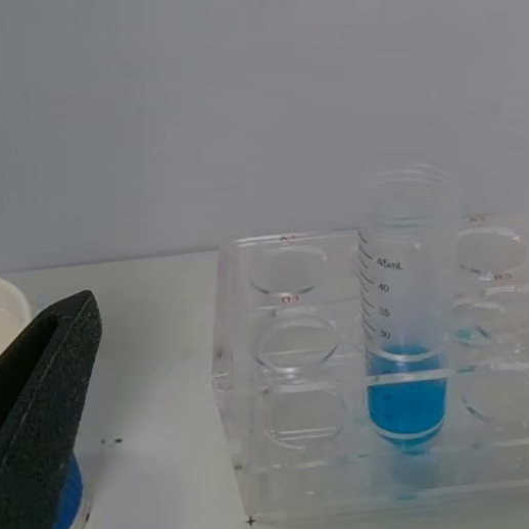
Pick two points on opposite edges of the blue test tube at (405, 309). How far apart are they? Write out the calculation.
Actual span ≈ 2.8 cm
Endpoints: (359, 307), (450, 312)
Apparent span = √((450 - 359)² + (312 - 307)²) = 91 px
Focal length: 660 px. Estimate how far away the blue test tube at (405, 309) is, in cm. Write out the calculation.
Depth = focal length · actual span / apparent span = 660 · 2.8 / 91 = 20.3 cm
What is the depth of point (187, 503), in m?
0.275
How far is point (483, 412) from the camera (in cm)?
27.6
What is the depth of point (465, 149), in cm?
35.0
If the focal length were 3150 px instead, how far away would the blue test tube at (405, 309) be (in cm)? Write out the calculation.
Depth = focal length · actual span / apparent span = 3150 · 2.8 / 91 = 96.9 cm
